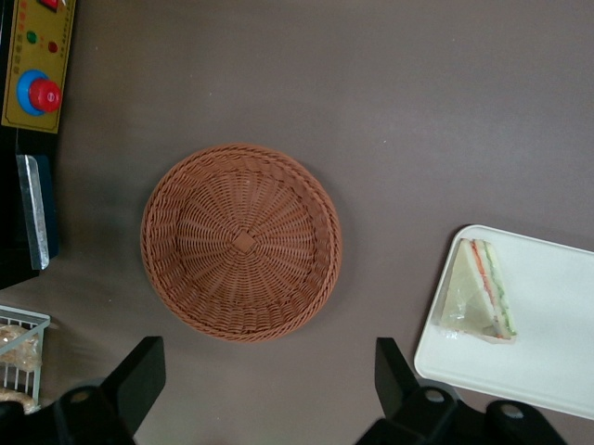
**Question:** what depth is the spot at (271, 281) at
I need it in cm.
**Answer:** Roughly 56.3 centimeters.

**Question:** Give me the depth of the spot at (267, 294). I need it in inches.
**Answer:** Roughly 22.2 inches from the viewpoint.

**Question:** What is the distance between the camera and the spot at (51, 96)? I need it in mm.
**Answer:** The camera is 489 millimeters from the spot at (51, 96).

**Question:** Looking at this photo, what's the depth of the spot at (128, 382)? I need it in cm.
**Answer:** 11.6 centimeters from the camera.

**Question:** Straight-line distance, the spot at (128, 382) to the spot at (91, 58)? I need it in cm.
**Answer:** Roughly 57.0 centimeters.

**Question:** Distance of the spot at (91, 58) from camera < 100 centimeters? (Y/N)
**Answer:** Y

